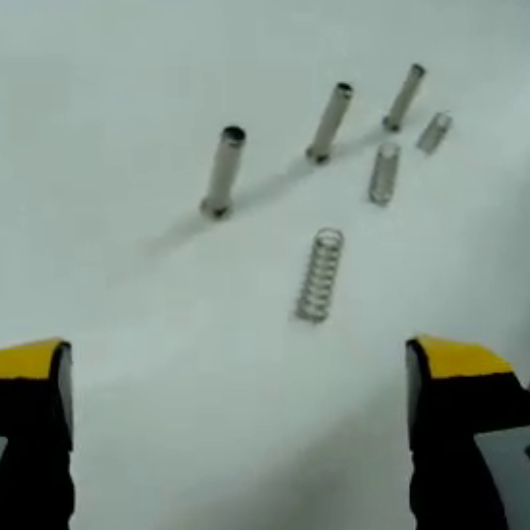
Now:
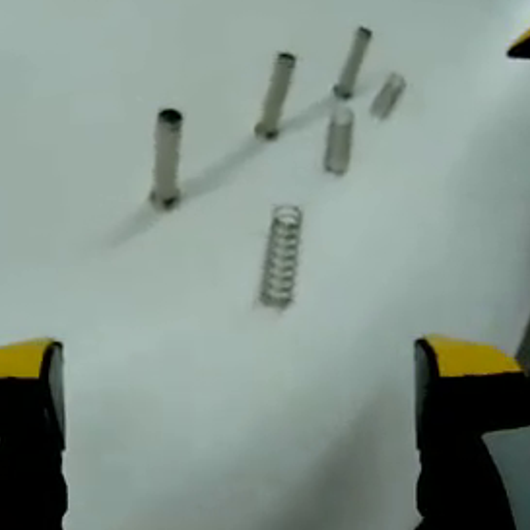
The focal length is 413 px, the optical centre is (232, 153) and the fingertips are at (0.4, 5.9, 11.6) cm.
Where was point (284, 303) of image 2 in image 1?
[318, 320]
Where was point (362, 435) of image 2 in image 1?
[375, 447]
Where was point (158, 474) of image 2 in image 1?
[173, 473]
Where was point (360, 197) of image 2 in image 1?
[399, 227]
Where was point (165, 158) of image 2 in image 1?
[223, 171]
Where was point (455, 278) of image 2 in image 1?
[478, 313]
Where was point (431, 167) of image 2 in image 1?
[469, 206]
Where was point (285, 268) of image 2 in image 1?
[322, 287]
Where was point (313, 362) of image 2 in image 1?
[339, 378]
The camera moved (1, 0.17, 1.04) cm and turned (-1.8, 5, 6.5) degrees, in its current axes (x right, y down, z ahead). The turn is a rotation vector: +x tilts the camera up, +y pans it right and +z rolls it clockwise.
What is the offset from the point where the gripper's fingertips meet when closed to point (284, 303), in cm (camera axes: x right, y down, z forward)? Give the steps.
Match in image 1: (318, 320)
Lens distortion: too large to triangulate
Depth ≈ 18.4 cm
Right of the camera ≈ 2.5 cm
Down from the camera ≈ 7.1 cm
Offset = (right, down, depth) - fingertips = (2.5, 7.1, 18.4) - (0.4, 5.9, 11.6) = (2.1, 1.2, 6.8) cm
Is that point where the fingertips would close? no
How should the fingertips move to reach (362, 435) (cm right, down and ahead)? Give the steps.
Match in image 1: (375, 447)
Lens distortion: too large to triangulate
Depth ≈ 14.0 cm
Right of the camera ≈ 5.6 cm
Down from the camera ≈ 12.1 cm
Offset = (right, down, depth) - fingertips = (5.6, 12.1, 14.0) - (0.4, 5.9, 11.6) = (5.2, 6.2, 2.4) cm
Is that point where the fingertips would close? no
